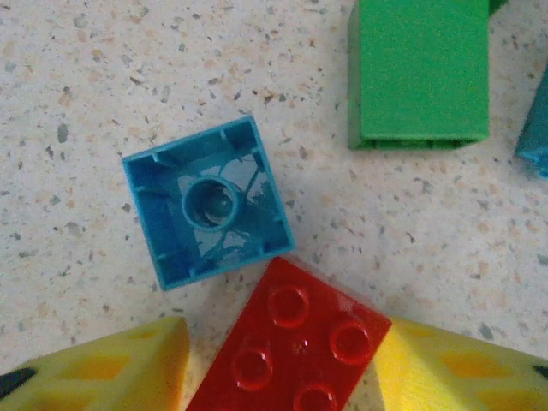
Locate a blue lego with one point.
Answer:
(205, 214)

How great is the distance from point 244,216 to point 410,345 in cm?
5.1

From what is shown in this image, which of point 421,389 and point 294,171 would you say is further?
point 294,171

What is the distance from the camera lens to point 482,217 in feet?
0.313

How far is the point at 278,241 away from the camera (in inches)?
3.30

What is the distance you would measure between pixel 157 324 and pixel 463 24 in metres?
0.105

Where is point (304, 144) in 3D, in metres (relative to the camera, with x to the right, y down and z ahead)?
(0.008, -0.019, 0.097)

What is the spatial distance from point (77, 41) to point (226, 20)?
1.77 inches

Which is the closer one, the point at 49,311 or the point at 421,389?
the point at 421,389

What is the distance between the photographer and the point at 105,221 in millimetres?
98

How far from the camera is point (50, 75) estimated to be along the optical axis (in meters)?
0.099

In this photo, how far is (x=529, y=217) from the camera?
95mm

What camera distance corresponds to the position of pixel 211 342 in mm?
97

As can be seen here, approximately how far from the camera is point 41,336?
98 millimetres

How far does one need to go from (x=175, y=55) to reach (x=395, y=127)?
0.066 metres

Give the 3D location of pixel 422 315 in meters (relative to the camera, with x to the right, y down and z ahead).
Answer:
(0.042, 0.031, 0.095)

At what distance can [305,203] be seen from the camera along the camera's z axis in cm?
9.7

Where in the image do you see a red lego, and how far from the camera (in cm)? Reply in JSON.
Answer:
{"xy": [295, 342], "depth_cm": 7.6}

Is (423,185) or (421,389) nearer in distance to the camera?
(421,389)
